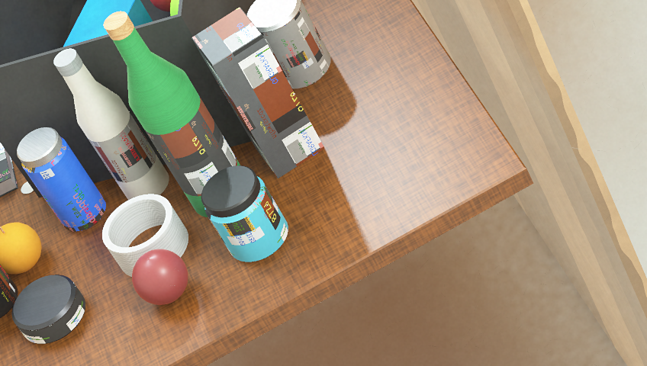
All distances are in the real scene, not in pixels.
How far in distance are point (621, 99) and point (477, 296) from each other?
0.46 metres

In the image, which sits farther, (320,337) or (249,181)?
(320,337)

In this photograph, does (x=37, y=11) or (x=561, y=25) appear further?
(x=561, y=25)

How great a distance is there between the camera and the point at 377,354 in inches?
137.90

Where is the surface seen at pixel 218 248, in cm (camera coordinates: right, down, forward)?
(-12.5, 7.8, 257.4)

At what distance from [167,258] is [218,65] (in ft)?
0.77

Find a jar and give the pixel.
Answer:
(61, 179)

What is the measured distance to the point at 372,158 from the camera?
2.58 meters

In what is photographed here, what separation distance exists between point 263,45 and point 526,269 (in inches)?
44.19

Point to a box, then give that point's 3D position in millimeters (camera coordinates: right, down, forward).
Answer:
[258,91], at (-77, -107, 2533)

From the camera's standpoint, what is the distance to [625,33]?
3795mm

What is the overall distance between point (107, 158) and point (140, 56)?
21.2 cm

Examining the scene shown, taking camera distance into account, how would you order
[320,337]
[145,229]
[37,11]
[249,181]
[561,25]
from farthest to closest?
[561,25], [320,337], [37,11], [145,229], [249,181]

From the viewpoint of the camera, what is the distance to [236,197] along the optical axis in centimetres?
247.5

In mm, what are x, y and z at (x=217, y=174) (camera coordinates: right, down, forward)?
(-124, -9, 2514)

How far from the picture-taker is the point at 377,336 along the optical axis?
353.0cm

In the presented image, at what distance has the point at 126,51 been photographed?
2.45m

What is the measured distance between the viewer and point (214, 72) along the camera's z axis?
99.54 inches

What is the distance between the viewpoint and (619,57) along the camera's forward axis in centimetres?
376.0
